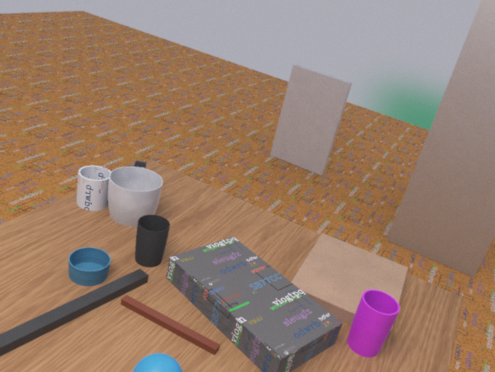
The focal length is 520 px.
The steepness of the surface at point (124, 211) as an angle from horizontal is 84 degrees.
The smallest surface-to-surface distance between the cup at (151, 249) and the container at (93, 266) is 5.0 cm.
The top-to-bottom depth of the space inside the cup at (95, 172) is 6.2 cm.
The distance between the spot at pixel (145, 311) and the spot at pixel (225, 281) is 12.8 cm.
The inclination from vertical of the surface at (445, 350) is 90 degrees.
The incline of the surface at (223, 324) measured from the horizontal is 90 degrees.
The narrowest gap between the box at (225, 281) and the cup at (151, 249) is 3.1 cm.
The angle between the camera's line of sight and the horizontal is 26 degrees.
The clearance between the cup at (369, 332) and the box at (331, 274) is 0.7 cm.
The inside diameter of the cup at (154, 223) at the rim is 5.0 cm.
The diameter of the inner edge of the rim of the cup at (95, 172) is 5.4 cm.
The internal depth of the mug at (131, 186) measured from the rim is 7.7 cm.
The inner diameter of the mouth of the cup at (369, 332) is 5.1 cm.
